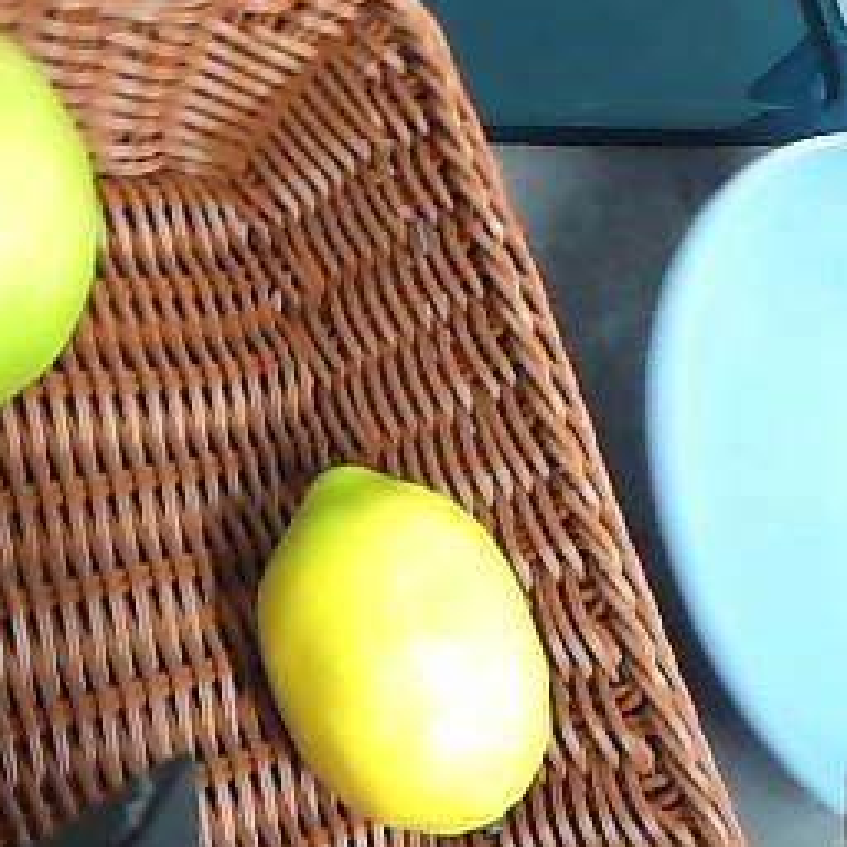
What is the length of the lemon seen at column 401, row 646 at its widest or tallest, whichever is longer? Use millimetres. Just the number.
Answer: 79
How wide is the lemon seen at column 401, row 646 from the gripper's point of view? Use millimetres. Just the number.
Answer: 55
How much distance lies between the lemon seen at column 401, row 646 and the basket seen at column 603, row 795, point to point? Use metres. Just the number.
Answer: 0.068
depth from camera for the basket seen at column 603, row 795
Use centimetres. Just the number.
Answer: 33.3
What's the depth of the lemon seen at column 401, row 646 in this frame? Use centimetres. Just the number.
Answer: 29.3
